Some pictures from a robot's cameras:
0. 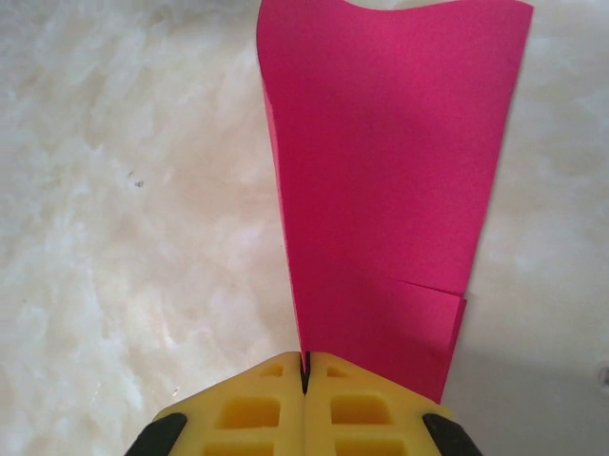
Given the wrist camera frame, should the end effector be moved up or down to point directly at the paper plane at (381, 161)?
Up.
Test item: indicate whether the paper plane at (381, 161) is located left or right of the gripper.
Right.
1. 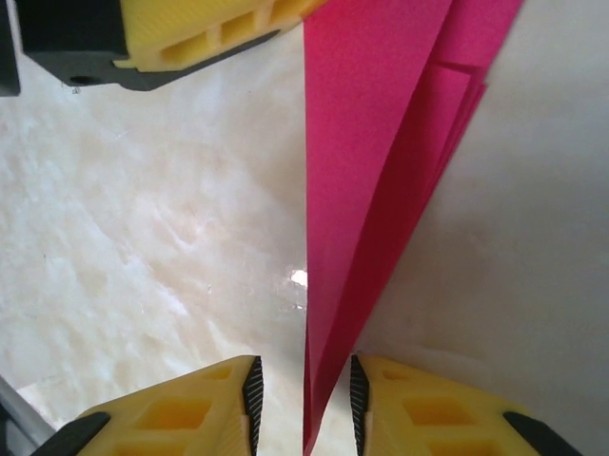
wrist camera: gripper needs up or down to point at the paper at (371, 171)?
Up.
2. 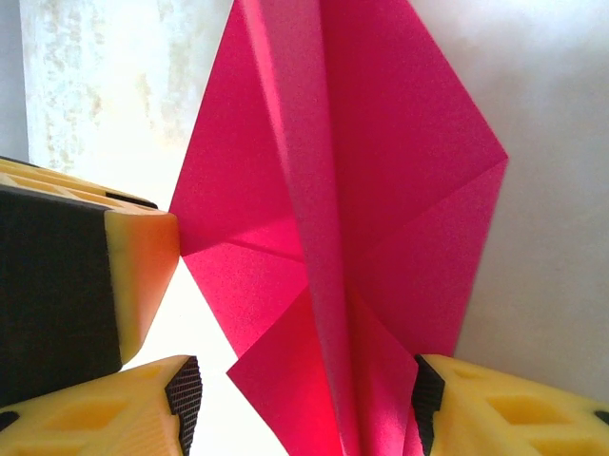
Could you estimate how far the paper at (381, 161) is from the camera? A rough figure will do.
9 cm.
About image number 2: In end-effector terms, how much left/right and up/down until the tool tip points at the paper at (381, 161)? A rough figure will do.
Right: 2 cm / up: 5 cm.
